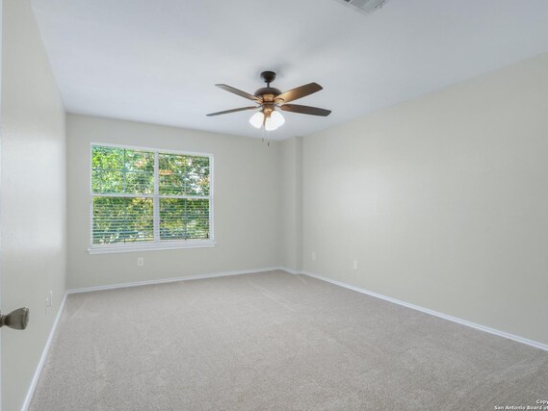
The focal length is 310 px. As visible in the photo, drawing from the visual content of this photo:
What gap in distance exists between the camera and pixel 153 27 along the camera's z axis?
2.28m

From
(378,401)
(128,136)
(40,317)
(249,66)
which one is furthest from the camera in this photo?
(128,136)

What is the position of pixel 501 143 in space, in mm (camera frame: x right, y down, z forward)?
(2163, -588, 2961)

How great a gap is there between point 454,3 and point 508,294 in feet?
8.29

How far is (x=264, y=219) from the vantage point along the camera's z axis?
5783mm

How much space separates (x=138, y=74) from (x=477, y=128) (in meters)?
3.45

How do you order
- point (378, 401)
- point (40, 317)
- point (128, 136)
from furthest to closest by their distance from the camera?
point (128, 136) → point (40, 317) → point (378, 401)

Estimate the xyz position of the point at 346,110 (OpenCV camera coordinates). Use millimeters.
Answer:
(969, -1284, 4147)

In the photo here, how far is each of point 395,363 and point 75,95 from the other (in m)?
4.28

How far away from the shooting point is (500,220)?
296cm

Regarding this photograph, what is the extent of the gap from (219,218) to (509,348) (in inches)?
162

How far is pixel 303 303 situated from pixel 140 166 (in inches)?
125

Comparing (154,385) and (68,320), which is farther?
(68,320)

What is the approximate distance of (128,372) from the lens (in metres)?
2.21

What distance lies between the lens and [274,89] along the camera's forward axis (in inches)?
109

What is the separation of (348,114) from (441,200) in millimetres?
1717

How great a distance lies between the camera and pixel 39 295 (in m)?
2.27

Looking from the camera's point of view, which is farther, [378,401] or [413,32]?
[413,32]

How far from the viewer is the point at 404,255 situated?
3.83 metres

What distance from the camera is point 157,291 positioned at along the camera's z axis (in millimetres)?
4335

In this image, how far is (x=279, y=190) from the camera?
5.96 meters

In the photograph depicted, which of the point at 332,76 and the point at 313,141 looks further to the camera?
the point at 313,141

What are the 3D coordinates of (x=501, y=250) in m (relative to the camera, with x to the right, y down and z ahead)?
(2.15, 0.43, 2.95)
